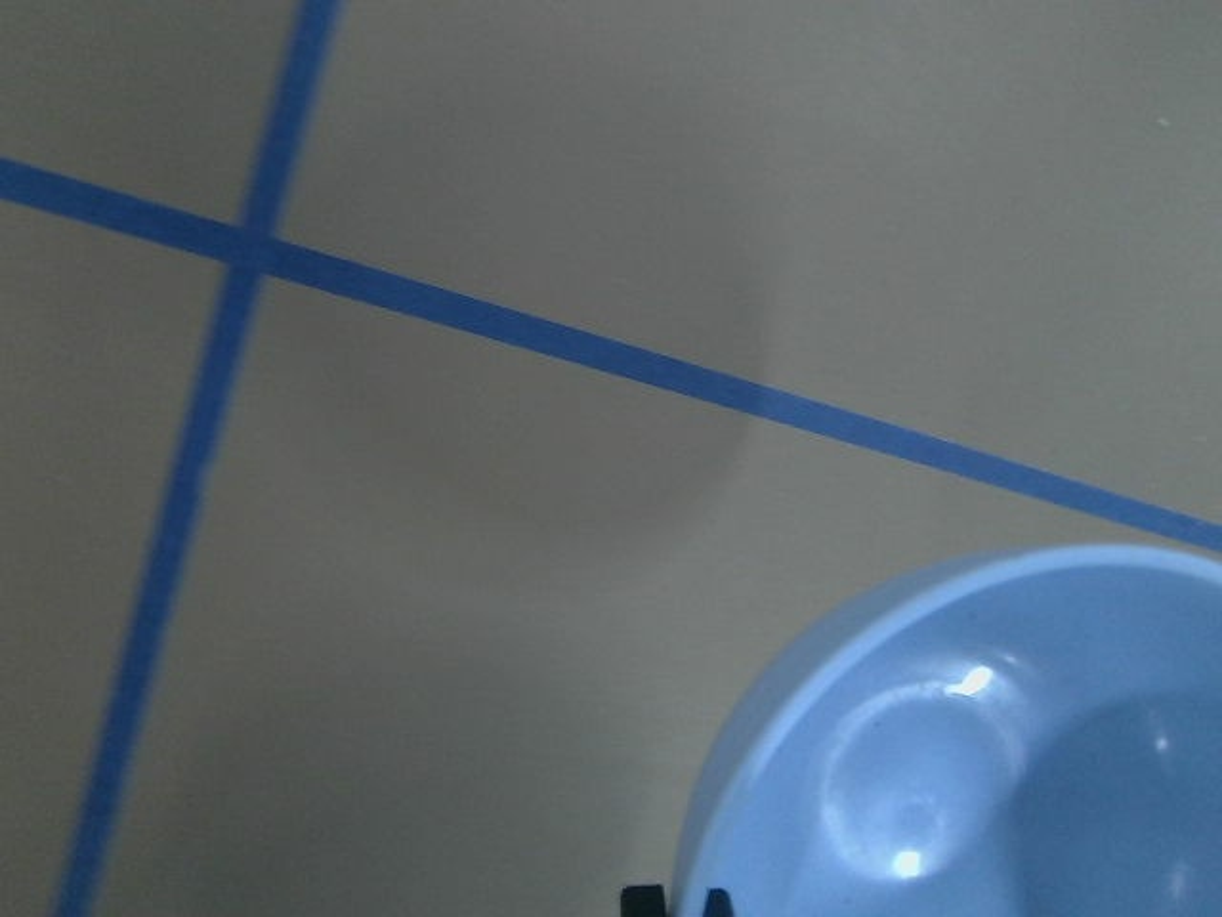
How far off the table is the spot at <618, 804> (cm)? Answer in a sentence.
Its height is 0.0 centimeters.

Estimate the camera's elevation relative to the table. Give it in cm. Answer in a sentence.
It's 26.2 centimeters up.

